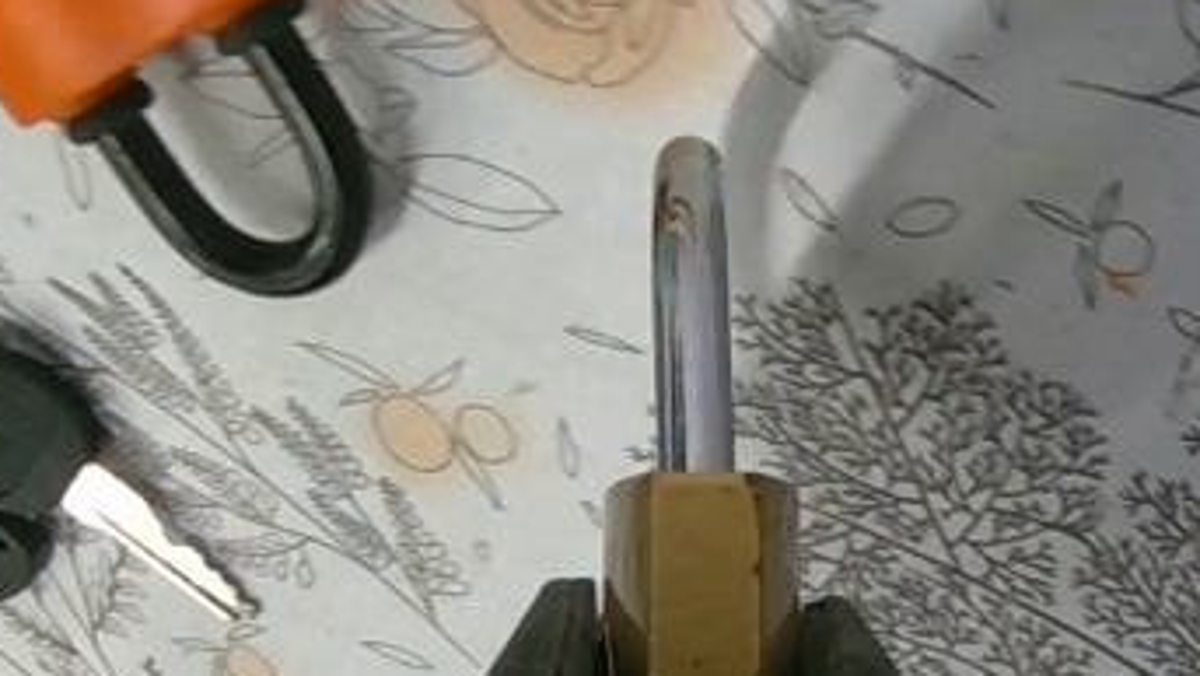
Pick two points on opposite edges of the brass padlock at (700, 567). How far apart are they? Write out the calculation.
Physical size ≈ 1.5 cm
Opposite edges: (606, 567), (792, 567)
Size in pixels = 792 - 606 = 186 px
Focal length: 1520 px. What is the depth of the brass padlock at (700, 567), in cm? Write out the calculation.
Depth = focal length × physical size / size in pixels = 1520 × 1.5 / 186 = 12.3 cm
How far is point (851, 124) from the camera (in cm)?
15.1
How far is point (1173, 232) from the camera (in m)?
0.14
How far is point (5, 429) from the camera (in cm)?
21.1
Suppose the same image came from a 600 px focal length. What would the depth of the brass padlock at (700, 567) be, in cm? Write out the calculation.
Depth = focal length × physical size / size in pixels = 600 × 1.5 / 186 = 4.8 cm
